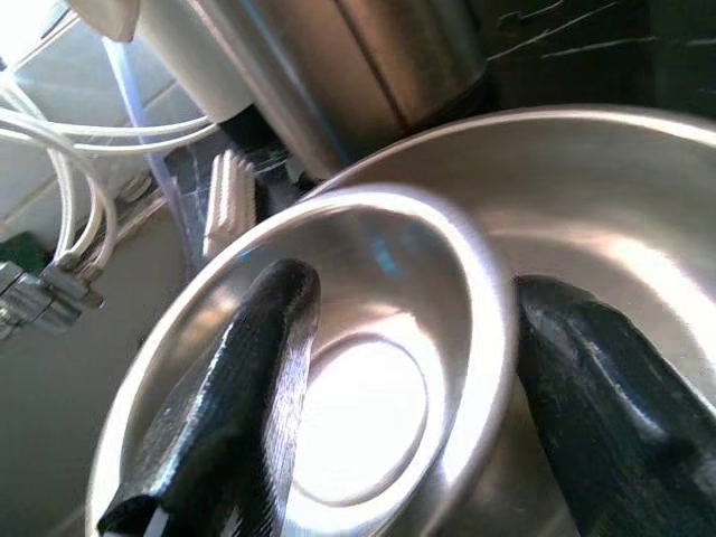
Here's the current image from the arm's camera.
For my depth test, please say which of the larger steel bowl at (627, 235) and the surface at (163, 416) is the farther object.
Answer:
The larger steel bowl at (627, 235)
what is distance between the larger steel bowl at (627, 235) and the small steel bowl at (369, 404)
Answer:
About 8.8 centimetres
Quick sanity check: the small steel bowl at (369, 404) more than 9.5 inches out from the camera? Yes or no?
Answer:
No
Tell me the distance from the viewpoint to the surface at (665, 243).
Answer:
About 11.7 centimetres
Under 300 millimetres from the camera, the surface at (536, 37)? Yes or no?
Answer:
Yes
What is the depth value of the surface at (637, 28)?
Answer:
About 20.4 centimetres
